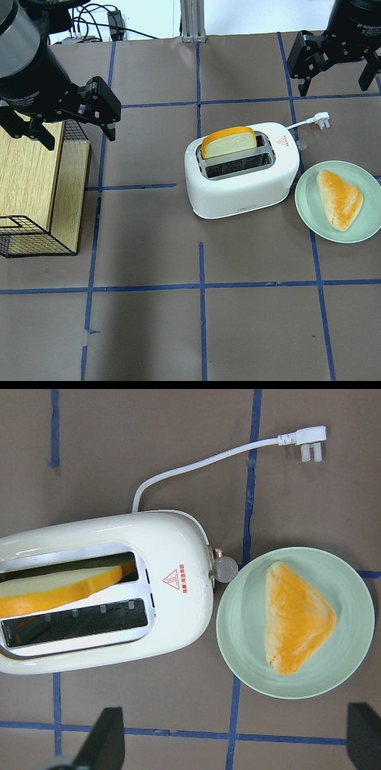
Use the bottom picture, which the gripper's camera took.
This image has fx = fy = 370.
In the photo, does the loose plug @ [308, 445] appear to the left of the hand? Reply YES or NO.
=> NO
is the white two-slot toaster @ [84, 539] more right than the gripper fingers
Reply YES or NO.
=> NO
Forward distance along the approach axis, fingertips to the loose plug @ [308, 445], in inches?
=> 11.7 in
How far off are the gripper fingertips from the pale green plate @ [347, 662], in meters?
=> 0.373 m
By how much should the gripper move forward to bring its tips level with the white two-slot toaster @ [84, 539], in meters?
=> 0.163 m
